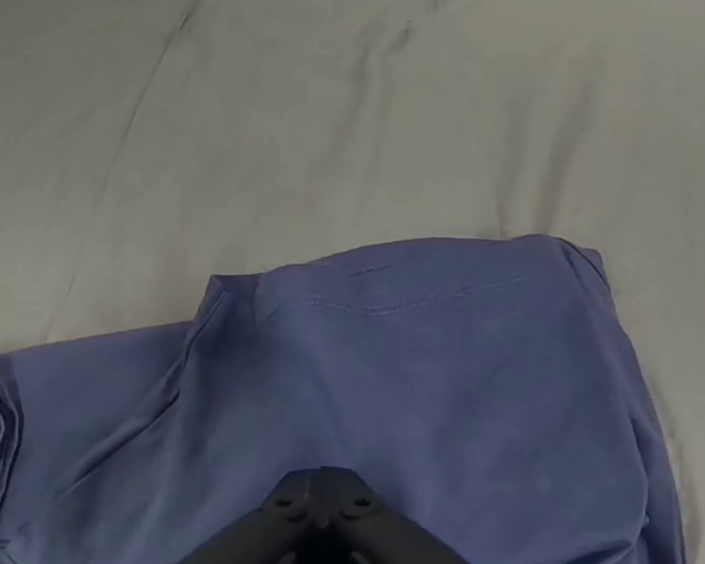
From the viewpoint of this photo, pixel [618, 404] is 153 millimetres away.
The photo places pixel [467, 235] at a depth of 224 millimetres.
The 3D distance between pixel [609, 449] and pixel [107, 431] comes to 187 millimetres.
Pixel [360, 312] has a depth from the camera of 173 millimetres.
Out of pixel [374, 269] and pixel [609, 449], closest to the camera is pixel [609, 449].
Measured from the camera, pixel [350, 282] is 181 millimetres away.
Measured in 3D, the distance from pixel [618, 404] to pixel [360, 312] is 98 millimetres.
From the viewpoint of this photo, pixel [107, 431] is 177 millimetres away.
